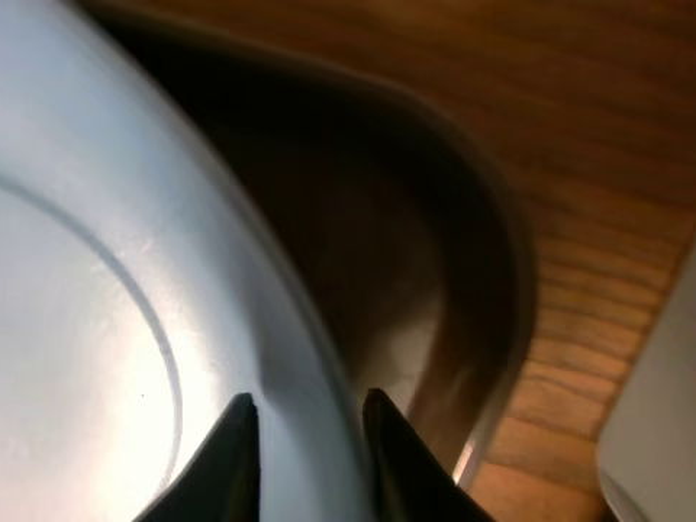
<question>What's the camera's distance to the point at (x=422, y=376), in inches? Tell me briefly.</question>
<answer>Seen from the camera, the point at (x=422, y=376) lies at a depth of 4.6 in.</answer>
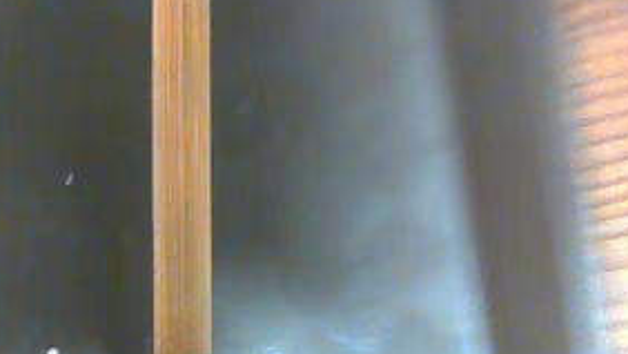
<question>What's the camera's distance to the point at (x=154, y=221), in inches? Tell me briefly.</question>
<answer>Seen from the camera, the point at (x=154, y=221) lies at a depth of 4.6 in.</answer>
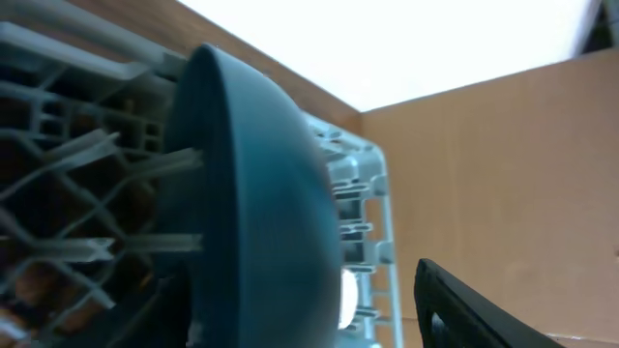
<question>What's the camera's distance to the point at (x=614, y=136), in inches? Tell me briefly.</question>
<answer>Seen from the camera, the point at (x=614, y=136) lies at a depth of 17.5 in.</answer>
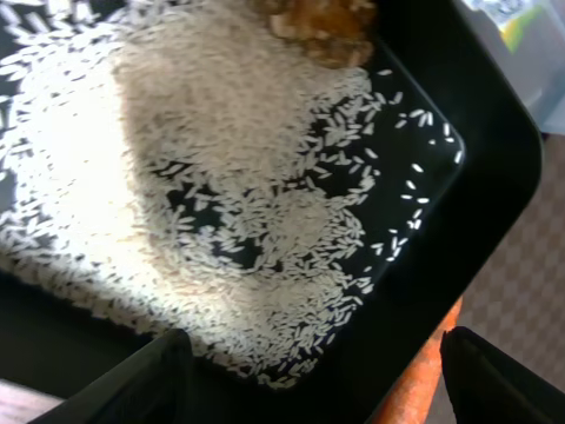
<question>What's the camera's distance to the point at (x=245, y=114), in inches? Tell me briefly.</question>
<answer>Seen from the camera, the point at (x=245, y=114) lies at a depth of 6.1 in.</answer>
